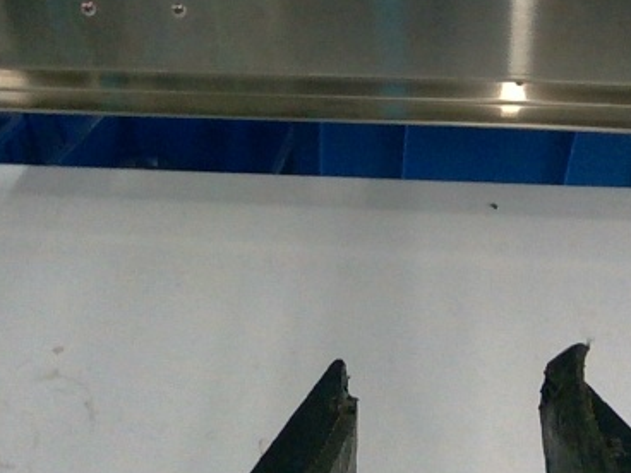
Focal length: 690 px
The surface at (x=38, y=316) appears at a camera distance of 454 mm.
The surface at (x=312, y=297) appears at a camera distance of 441 mm.
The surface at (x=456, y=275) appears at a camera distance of 443 mm.
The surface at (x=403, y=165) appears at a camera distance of 790 mm.
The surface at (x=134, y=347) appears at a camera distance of 428 mm.
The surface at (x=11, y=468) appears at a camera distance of 378 mm.
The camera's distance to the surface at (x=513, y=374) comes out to 387 mm.
